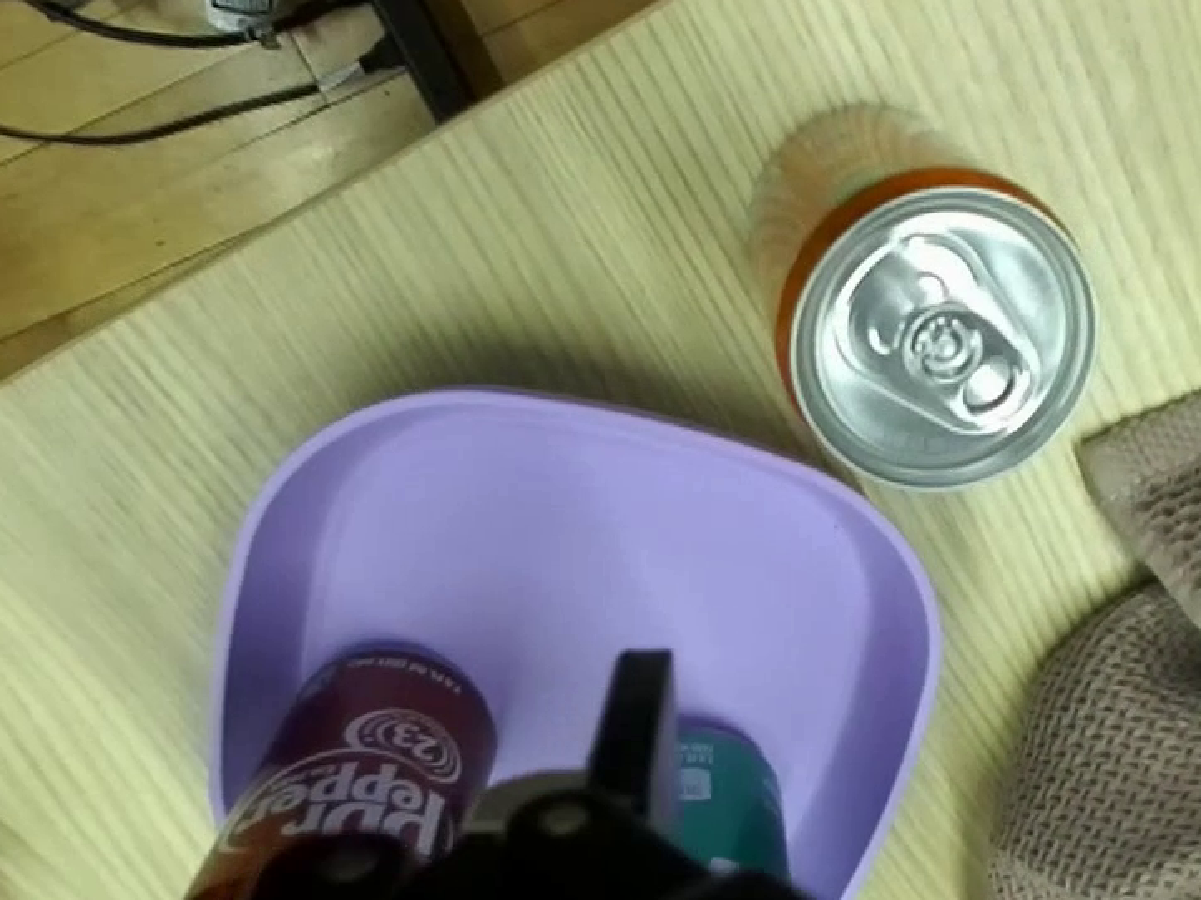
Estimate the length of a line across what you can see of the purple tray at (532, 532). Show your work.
Actual size ~ 18.2 cm
Opposite edges: (229, 585), (934, 685)
Apparent size = sqrt((934 - 229)**2 + (685 - 585)**2) = 712 px
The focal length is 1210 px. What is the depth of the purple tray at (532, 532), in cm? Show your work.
Distance from the camera = focal length * actual size / apparent size = 1210 * 18.2 / 712 = 30.9 cm
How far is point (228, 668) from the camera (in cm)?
30.9
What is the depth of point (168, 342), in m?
0.301
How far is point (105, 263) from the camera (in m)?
0.989
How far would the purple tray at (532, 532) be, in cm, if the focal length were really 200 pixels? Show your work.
Distance from the camera = focal length * actual size / apparent size = 200 * 18.2 / 712 = 5.1 cm
